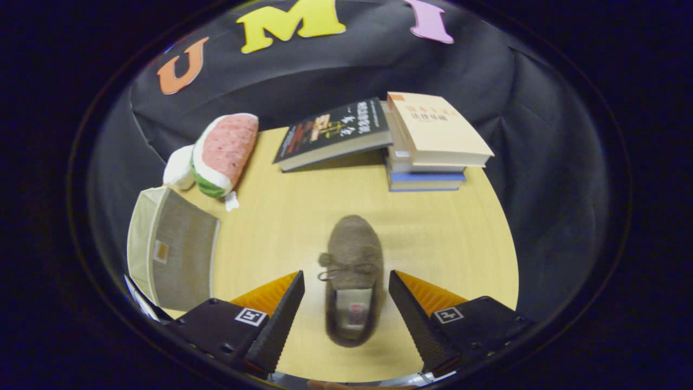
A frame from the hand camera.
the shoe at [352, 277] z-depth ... 19 cm
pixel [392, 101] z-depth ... 36 cm
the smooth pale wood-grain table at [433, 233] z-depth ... 29 cm
